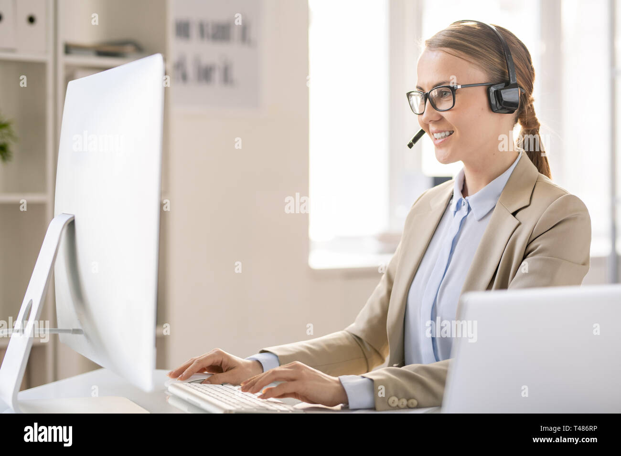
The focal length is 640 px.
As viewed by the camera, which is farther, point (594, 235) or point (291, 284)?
point (594, 235)

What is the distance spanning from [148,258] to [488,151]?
0.88 meters

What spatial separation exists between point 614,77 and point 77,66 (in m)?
2.45

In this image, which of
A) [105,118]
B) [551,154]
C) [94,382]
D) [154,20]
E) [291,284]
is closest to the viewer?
[105,118]

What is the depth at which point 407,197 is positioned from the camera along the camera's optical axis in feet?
11.2

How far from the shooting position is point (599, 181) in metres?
3.90

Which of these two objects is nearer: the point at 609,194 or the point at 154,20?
the point at 154,20

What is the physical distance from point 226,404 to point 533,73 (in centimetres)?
104

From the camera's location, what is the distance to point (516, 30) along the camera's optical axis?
3.74 metres

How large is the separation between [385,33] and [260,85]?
81 centimetres

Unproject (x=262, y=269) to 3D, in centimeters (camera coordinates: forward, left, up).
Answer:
(296, 22, -19)

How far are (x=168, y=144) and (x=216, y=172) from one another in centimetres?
33

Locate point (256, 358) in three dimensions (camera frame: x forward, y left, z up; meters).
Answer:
(1.28, 0.11, -0.26)

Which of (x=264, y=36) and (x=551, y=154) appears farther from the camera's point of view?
(x=551, y=154)

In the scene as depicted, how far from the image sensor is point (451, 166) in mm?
3402

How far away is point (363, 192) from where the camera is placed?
3.35m

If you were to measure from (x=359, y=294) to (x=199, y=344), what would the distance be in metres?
0.83

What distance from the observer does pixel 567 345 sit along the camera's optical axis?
28.0 inches

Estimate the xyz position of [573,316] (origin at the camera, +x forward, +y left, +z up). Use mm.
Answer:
(702, -287, -96)

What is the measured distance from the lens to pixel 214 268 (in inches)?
113

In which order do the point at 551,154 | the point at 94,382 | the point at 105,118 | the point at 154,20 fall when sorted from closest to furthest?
the point at 105,118 → the point at 94,382 → the point at 154,20 → the point at 551,154
